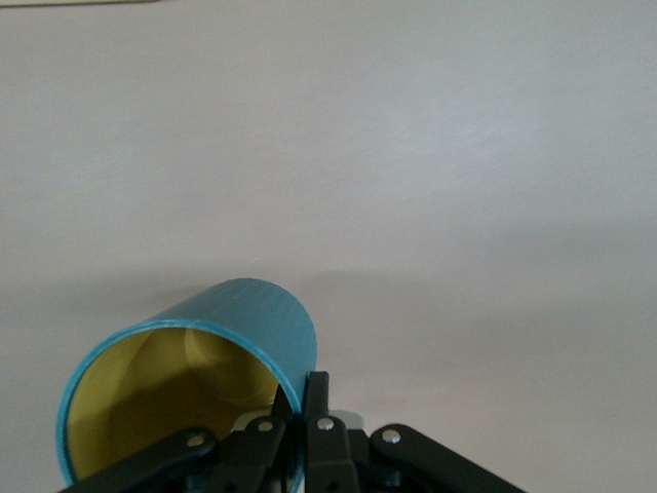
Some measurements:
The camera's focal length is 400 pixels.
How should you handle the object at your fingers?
Grip its wall gently but firmly
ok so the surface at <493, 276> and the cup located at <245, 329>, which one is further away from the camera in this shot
The surface at <493, 276>.
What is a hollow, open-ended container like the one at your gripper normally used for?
Holding drinks or small items
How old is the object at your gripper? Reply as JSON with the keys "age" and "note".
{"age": null, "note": "The photo can't show how old it is."}
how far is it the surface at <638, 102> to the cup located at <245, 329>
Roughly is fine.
13 in.
